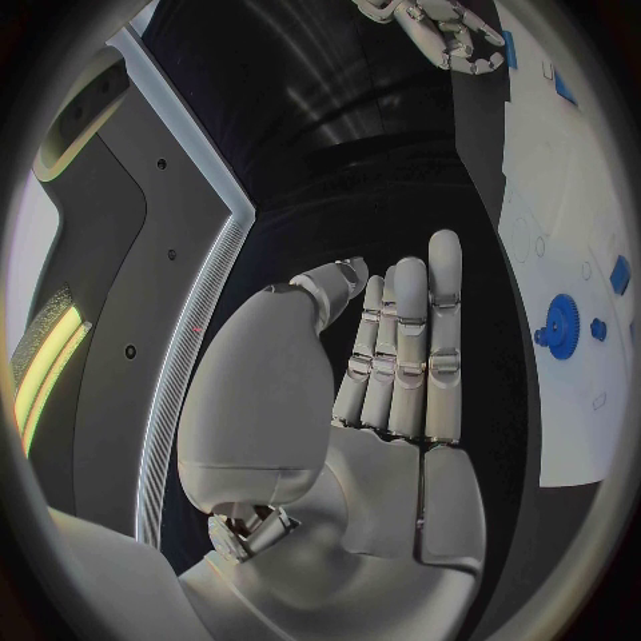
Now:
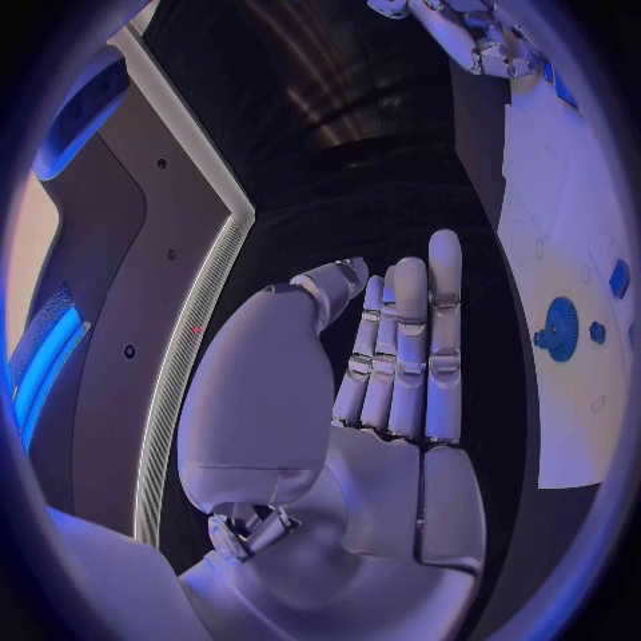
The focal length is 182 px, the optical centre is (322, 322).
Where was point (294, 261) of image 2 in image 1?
[294, 260]
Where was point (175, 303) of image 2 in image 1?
[176, 304]
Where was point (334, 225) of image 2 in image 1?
[334, 224]
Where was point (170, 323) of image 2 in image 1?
[170, 324]
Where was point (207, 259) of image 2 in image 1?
[208, 259]
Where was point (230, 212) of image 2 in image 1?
[230, 212]
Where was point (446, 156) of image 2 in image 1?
[446, 155]
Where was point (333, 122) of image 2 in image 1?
[333, 121]
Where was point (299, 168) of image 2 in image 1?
[299, 168]
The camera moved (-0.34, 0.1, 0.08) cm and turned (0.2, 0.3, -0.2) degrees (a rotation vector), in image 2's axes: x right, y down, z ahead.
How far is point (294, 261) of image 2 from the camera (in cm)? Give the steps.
In image 1: (294, 260)
Lens distortion: too large to triangulate
Depth by eye ≈ 123.3 cm
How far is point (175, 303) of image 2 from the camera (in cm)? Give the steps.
In image 1: (176, 304)
Lens distortion: too large to triangulate
Depth by eye ≈ 121.0 cm
